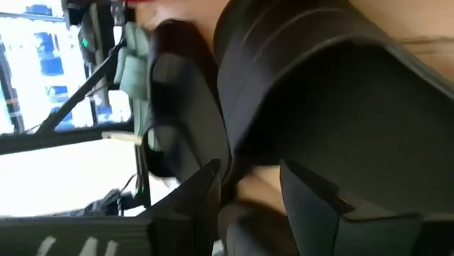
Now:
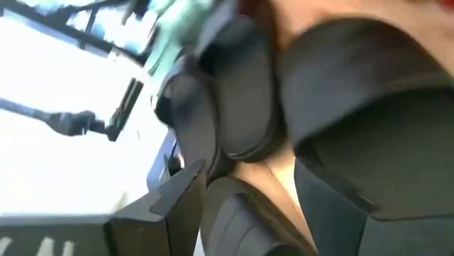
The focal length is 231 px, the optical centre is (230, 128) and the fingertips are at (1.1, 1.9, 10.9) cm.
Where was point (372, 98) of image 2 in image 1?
[283, 74]
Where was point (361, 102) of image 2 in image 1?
[274, 81]
